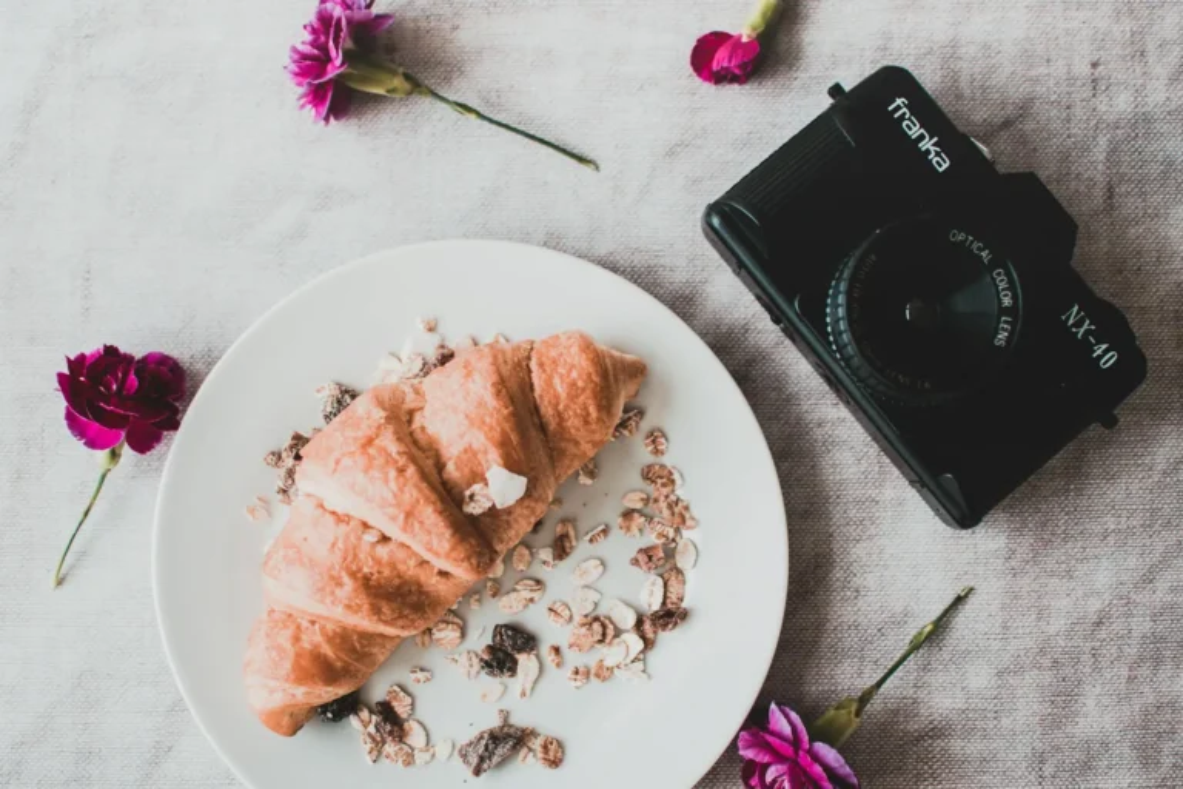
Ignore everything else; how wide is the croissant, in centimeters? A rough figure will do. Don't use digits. Seven centimetres
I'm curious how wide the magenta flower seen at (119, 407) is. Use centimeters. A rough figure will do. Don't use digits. Four centimetres
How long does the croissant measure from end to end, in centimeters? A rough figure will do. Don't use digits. Sixteen centimetres
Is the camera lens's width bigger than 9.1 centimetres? No
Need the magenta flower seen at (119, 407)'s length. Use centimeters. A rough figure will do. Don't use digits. Eight centimetres
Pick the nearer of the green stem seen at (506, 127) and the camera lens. The camera lens
